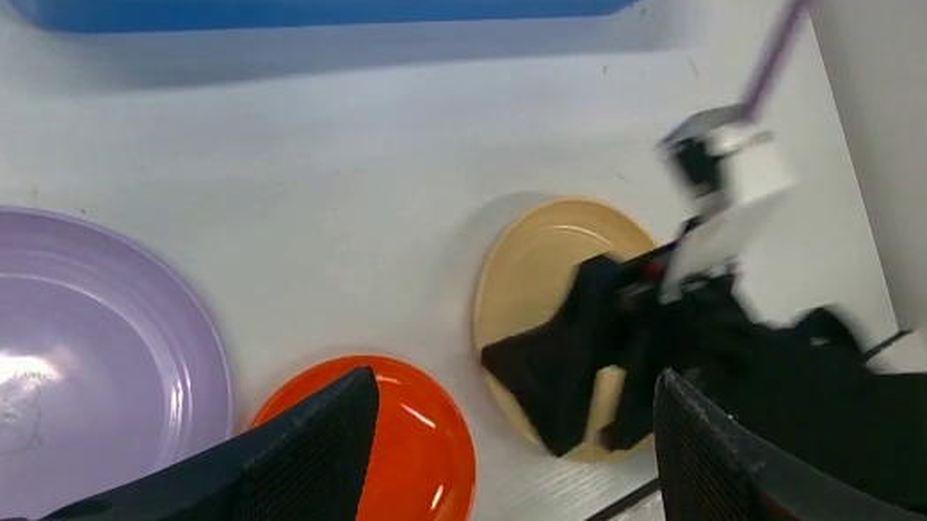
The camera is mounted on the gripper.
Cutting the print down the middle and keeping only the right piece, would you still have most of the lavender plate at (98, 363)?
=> No
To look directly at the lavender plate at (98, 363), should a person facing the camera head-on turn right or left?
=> Right
